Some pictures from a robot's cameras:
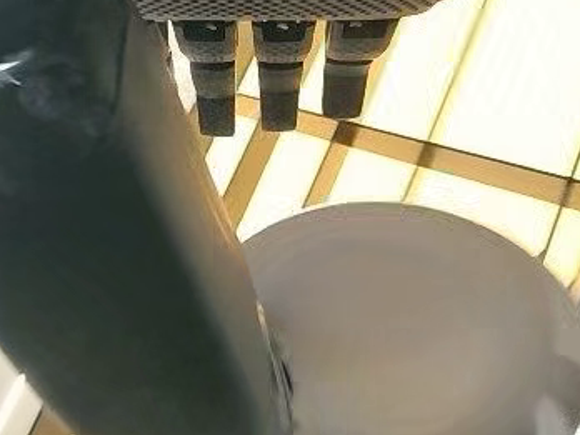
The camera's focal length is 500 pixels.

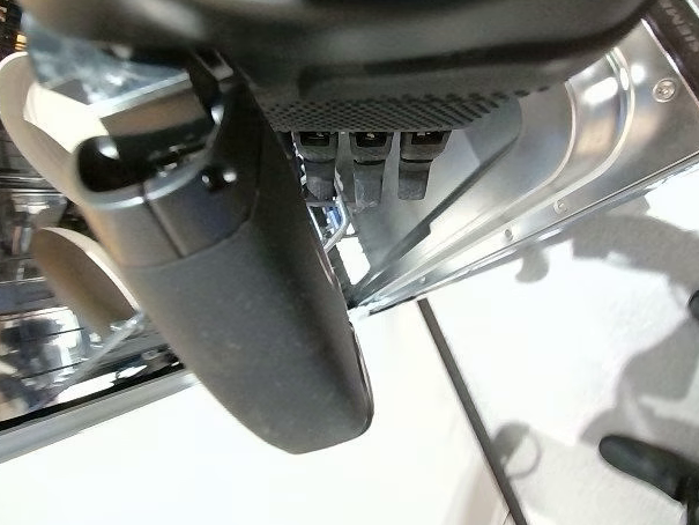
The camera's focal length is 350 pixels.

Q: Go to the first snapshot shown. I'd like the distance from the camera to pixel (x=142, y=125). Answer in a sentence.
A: Measured from the camera, pixel (x=142, y=125) is 6.0 cm away.
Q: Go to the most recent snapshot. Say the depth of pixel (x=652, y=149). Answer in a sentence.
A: Pixel (x=652, y=149) is at a depth of 20.1 cm.
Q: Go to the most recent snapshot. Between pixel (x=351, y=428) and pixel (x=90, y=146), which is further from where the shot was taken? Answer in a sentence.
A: Of pixel (x=90, y=146) and pixel (x=351, y=428), the one farther from the camera is pixel (x=351, y=428).
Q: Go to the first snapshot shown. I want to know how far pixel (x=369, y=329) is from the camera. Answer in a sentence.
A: Pixel (x=369, y=329) appears at a camera distance of 31.6 cm.
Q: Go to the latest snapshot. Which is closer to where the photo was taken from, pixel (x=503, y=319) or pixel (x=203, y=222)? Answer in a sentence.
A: Checking pixel (x=503, y=319) against pixel (x=203, y=222), the one with less depth is pixel (x=203, y=222).
